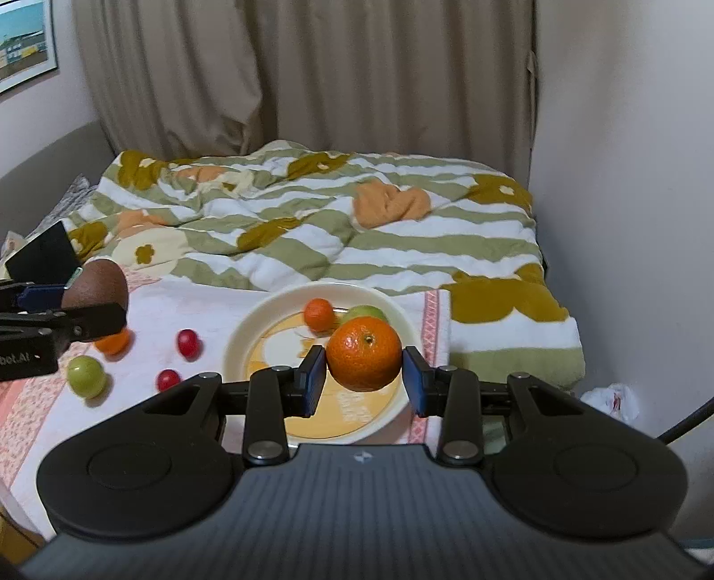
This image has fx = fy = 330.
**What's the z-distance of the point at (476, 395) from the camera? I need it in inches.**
~3.2 in

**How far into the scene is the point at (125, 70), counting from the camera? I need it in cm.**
~112.7 cm

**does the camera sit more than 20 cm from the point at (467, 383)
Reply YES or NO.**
NO

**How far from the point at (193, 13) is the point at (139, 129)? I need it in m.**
~0.703 m

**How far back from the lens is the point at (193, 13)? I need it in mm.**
~943 mm

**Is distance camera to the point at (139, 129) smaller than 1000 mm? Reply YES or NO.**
NO

